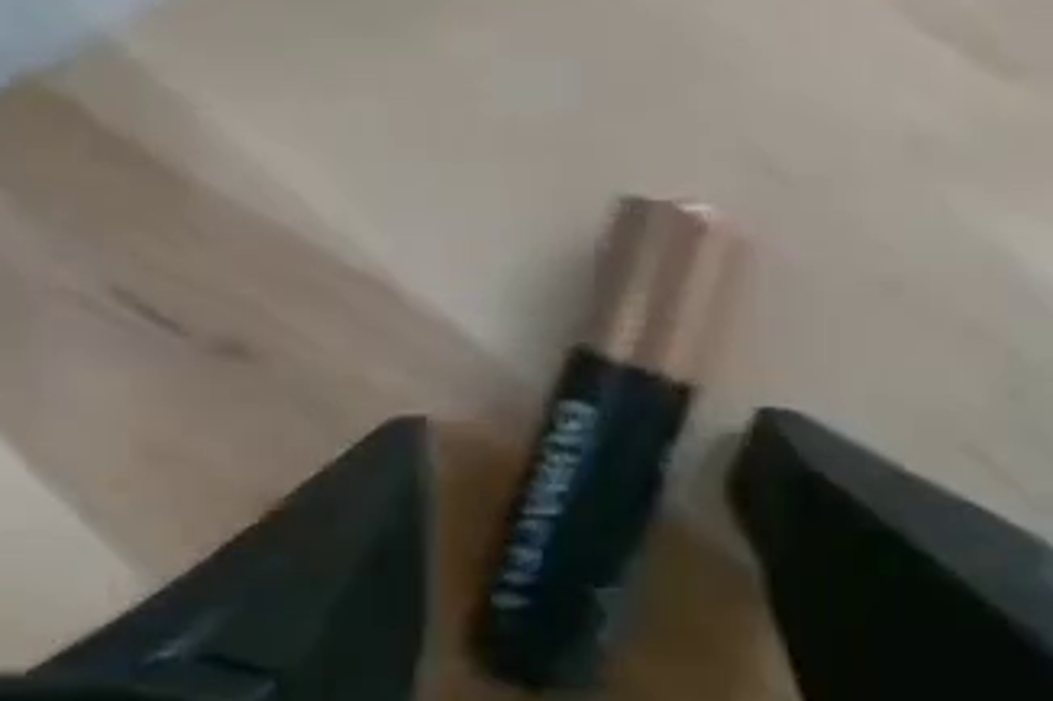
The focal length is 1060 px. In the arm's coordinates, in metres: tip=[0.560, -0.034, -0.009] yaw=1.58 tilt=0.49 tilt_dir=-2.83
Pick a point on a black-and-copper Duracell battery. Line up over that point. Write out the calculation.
Black-and-copper Duracell battery: pixel (589, 499)
Spot straight below the gripper: (610, 460)
Gap right in the picture ~ -0.001 m
Gap up in the picture ~ -0.002 m
Picture right, in the arm's axes = (cos(yaw), sin(yaw)) = (cos(1.58), sin(1.58)) = (-0.009, 1.000)
Picture up, in the arm's axes = (-sin(yaw), cos(yaw)) = (-1.000, -0.009)
Move = gap right * picture right + gap up * picture up = -0.001 * (-0.009, 1.000) + (-0.002) * (-1.000, -0.009) = (0.002, -0.001) m
New position = tip + move = (0.560, -0.034) + (0.002, -0.001) = (0.562, -0.035) m
Distance to move = sqrt(0.002**2 + (-0.001)**2) = 0.002 m
Lined up already (within 0.02 m)? 0.002 < 0.02, so yes
